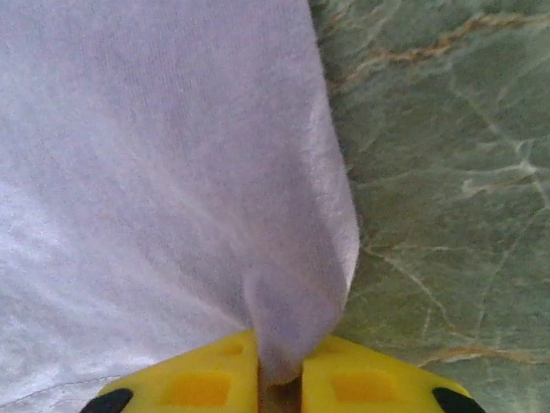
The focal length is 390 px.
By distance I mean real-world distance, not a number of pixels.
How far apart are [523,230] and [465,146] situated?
0.062ft

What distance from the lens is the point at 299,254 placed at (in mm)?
78

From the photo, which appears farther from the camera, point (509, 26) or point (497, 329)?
point (497, 329)

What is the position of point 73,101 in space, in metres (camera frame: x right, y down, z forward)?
(-0.043, -0.022, 0.082)

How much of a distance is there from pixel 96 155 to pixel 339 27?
0.193ft

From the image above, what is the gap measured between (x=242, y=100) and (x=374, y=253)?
0.131ft

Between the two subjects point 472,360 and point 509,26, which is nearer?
point 509,26

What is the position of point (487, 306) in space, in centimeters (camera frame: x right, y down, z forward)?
(4.2, 2.0, 7.7)

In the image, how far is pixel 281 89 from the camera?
0.07 m

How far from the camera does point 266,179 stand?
73 millimetres

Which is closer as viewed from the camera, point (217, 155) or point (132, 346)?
point (217, 155)

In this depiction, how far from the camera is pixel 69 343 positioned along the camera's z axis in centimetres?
11.9

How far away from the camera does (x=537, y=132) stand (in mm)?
59

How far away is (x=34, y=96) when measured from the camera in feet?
0.28

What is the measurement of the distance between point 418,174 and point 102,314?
9.2 cm

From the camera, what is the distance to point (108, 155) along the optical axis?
8.6cm

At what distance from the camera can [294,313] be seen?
3.18 inches

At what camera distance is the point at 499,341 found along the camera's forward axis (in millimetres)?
80

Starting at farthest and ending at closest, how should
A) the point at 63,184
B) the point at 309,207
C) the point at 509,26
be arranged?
the point at 63,184, the point at 309,207, the point at 509,26

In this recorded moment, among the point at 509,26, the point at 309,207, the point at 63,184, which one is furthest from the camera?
the point at 63,184

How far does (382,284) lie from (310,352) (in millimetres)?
21

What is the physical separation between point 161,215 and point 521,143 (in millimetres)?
71

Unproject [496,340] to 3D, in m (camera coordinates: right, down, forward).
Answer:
(0.046, 0.028, 0.080)
